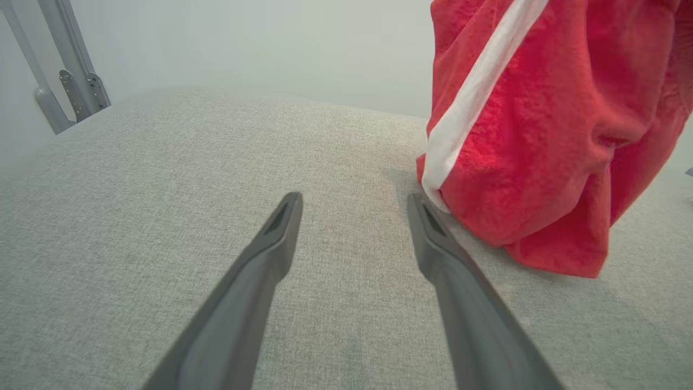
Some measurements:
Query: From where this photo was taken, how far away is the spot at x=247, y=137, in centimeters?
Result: about 28.9 cm
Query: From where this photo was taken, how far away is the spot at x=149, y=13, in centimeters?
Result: about 55.4 cm
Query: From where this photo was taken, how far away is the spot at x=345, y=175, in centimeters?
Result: about 26.1 cm
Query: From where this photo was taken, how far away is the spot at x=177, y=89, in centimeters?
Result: about 36.0 cm
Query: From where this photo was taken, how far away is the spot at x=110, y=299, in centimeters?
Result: about 14.8 cm
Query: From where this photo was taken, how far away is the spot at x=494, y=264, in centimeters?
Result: about 20.5 cm
